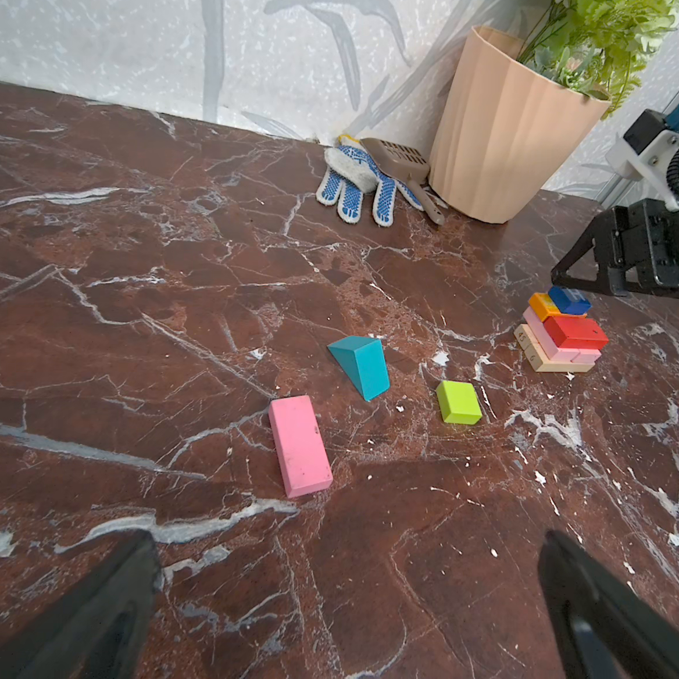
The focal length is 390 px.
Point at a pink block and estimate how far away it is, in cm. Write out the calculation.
Position in the image: (302, 457)
Endpoints: (286, 398), (311, 492)
Span in pixels = √((311 - 286)² + (492 - 398)²) = 97 px
Real span ≈ 6.2 cm
Distance = focal length × real span / span in pixels = 390 × 6.2 / 97 = 24.9 cm
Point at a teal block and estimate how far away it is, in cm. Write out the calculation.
Position in the image: (357, 353)
Endpoints: (348, 374), (382, 350)
Span in pixels = √((382 - 348)² + (374 - 350)²) = 42 px
Real span ≈ 3.4 cm
Distance = focal length × real span / span in pixels = 390 × 3.4 / 42 = 31.6 cm
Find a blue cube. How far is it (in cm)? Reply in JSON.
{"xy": [562, 299], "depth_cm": 41.4}
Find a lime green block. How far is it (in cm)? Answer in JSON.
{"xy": [457, 399], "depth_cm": 33.1}
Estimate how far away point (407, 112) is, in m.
0.622
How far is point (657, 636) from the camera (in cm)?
6.2
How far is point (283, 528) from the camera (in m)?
0.242
